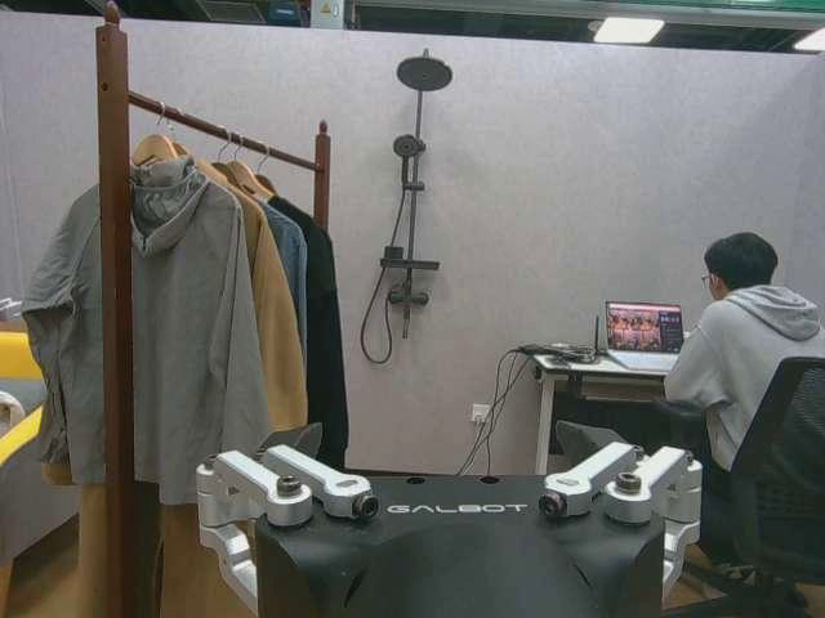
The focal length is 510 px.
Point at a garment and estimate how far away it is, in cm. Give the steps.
Position in the image: (763, 325)
Opposite edges: (702, 408), (797, 294)
Size in pixels = √((797 − 702)² + (408 − 294)²) = 148 px
Physical size ≈ 43.3 cm
Depth = focal length × physical size / size in pixels = 510 × 43.3 / 148 = 149.2 cm
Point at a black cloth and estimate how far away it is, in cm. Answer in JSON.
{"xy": [325, 354], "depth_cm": 127.4}
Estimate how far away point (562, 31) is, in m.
5.47
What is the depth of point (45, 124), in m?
2.46
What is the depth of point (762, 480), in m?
1.33
